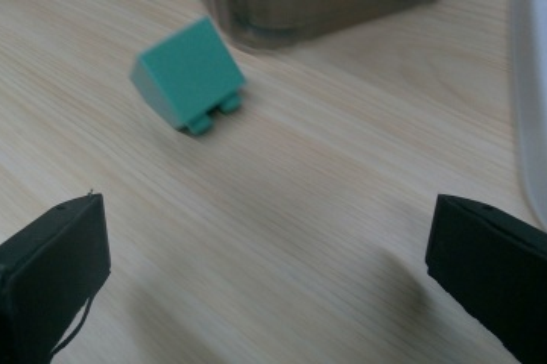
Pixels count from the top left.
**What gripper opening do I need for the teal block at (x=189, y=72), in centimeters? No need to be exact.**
Best guess: 4 centimeters.

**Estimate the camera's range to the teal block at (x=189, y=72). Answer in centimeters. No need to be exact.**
It's 12 centimeters away.

